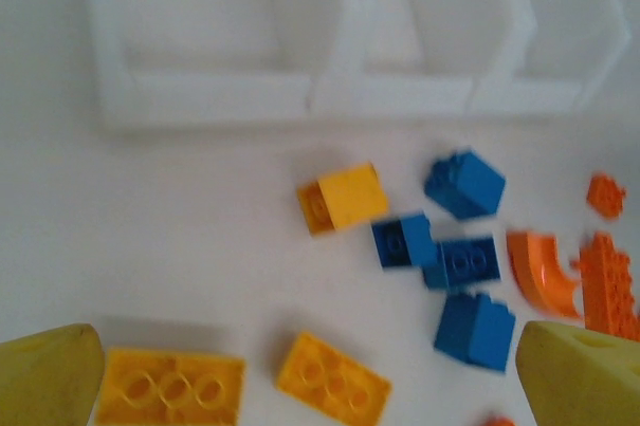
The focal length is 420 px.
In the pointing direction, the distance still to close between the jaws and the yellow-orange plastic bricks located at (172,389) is 6 cm.
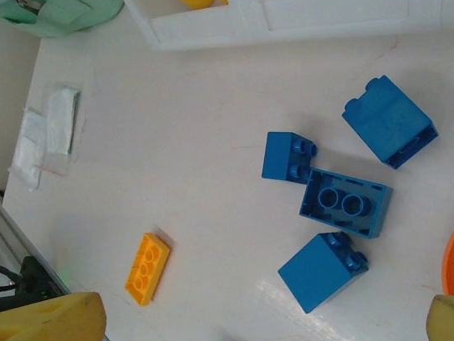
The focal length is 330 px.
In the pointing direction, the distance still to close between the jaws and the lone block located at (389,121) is 11 cm.
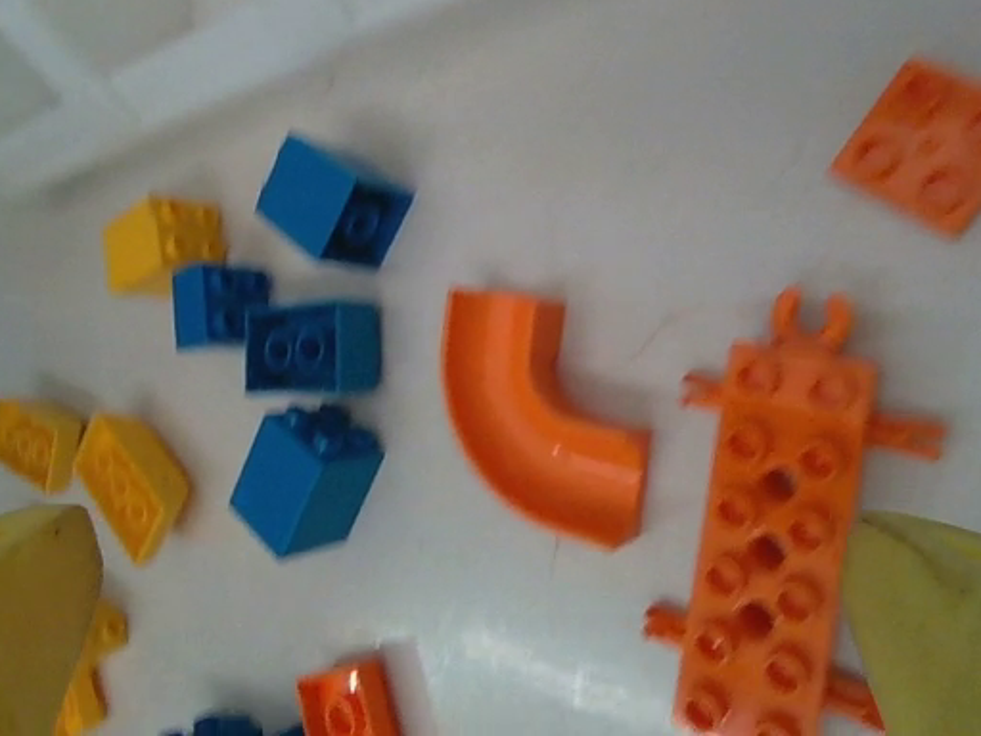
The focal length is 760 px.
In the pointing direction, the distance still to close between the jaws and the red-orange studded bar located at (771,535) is 6 cm.
